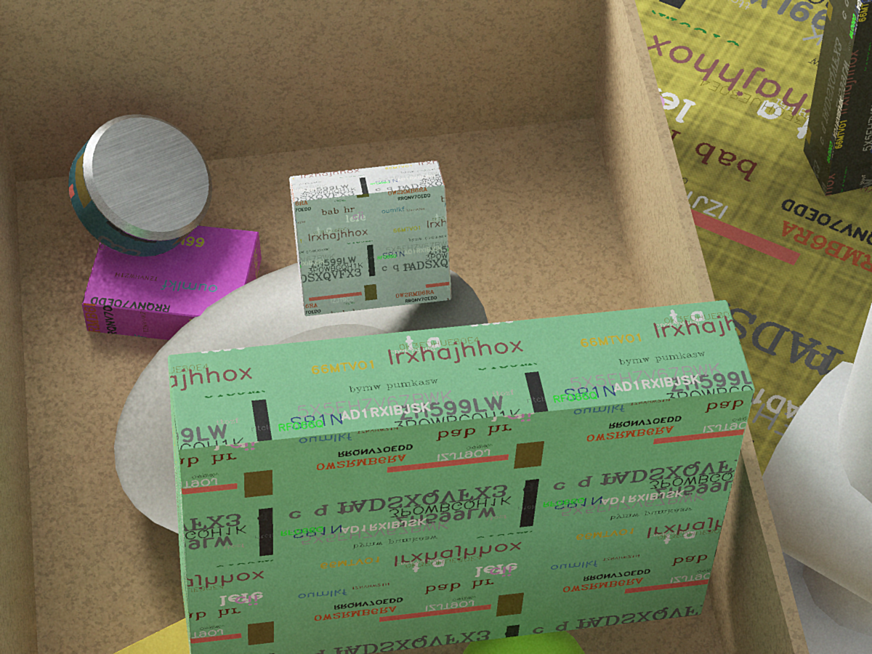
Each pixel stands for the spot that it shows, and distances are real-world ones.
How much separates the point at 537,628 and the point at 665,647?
4.63 inches

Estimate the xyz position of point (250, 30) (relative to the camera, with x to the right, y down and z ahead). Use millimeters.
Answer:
(-116, -185, 1511)

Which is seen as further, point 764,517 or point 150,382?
point 150,382

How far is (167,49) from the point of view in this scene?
151.3 centimetres

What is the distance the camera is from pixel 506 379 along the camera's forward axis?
1.152 meters

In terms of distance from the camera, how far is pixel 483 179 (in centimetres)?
158.9

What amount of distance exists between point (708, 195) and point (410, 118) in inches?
7.98

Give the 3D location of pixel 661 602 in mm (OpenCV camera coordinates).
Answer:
(120, 147, 1289)

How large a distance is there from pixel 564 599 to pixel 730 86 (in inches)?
19.62

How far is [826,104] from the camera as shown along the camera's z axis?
1539mm

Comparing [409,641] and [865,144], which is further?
[865,144]

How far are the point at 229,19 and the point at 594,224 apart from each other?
27.0cm

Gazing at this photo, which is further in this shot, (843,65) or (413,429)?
(843,65)

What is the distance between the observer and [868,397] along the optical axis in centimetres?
122.3

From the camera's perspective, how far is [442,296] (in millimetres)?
1408

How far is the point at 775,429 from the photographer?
4.822 ft

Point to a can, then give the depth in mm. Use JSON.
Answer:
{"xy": [139, 185], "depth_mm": 1483}

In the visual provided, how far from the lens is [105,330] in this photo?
1.511m
